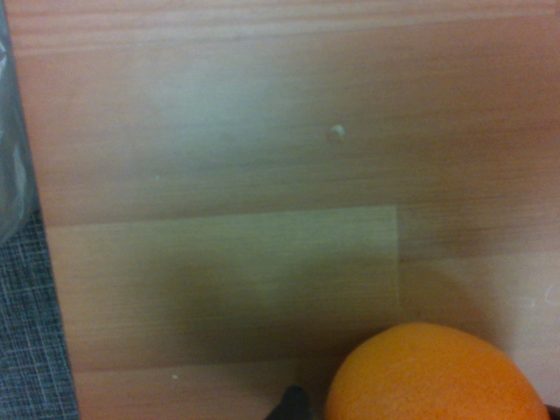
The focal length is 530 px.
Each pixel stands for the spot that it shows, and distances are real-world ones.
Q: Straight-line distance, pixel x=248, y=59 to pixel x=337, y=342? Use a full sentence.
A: A straight line from pixel x=248, y=59 to pixel x=337, y=342 would be 0.08 m long.
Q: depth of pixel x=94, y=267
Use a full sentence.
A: Pixel x=94, y=267 sits 0.14 m from the camera.
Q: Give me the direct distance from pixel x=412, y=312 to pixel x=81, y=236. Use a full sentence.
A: Measured in 3D, the distance from pixel x=412, y=312 to pixel x=81, y=236 is 0.09 m.
